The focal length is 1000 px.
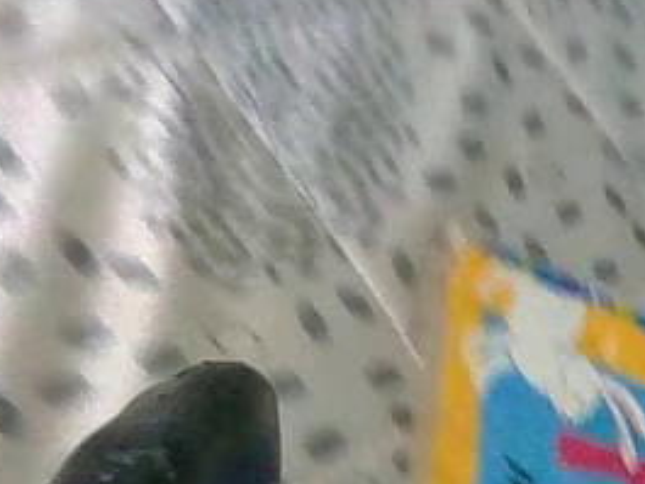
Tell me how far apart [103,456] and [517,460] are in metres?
0.14

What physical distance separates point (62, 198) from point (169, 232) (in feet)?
0.07

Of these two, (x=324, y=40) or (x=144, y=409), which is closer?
(x=144, y=409)

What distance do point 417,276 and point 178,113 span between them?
6.4 centimetres

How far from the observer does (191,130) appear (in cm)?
22.9

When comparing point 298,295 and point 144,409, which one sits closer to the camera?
point 144,409

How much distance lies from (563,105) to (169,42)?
110 millimetres

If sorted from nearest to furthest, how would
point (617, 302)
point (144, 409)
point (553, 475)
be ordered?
point (144, 409) → point (553, 475) → point (617, 302)

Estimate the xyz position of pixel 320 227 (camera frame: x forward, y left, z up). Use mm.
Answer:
(228, 0, 3)

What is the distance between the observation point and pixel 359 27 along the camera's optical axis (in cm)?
26.4

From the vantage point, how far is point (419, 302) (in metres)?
0.23

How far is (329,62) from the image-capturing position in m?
0.26

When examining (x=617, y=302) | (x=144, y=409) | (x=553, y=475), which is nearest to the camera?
(x=144, y=409)

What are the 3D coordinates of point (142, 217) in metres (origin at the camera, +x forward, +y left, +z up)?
(0.213, 0.036, 0.004)

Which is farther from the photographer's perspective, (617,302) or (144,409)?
(617,302)

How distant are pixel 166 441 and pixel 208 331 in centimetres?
12.5

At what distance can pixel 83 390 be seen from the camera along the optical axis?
0.19 metres

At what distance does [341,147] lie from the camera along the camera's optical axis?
0.794ft

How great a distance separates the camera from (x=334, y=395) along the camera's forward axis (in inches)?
8.17

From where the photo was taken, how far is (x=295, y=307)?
0.21m

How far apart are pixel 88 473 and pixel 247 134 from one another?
0.536ft

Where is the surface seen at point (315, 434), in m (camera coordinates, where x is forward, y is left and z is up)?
(0.201, 0.001, -0.039)

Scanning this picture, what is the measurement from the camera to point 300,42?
0.25 m
